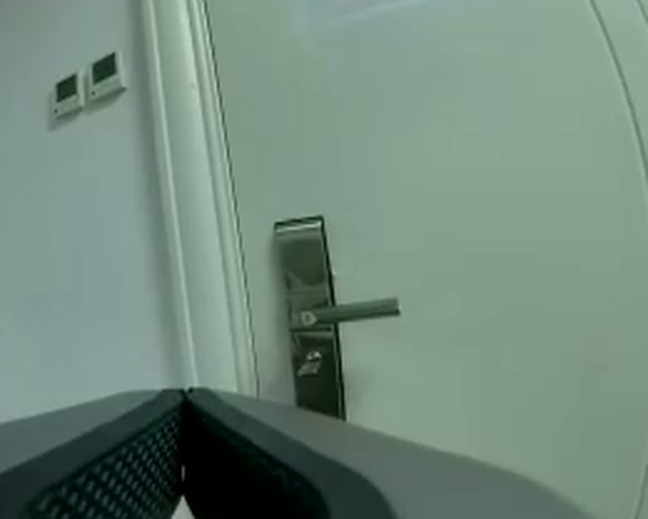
**I want to know how far point (534, 133) is from the lock plate @ (312, 315). Reply in plain English.**
That's roughly 0.363 m.

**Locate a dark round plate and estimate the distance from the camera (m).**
This photo doesn't show any dark round plate.

**What's the distance from my viewpoint to point (11, 86)? Reply in plain English.**
0.632 m or so.

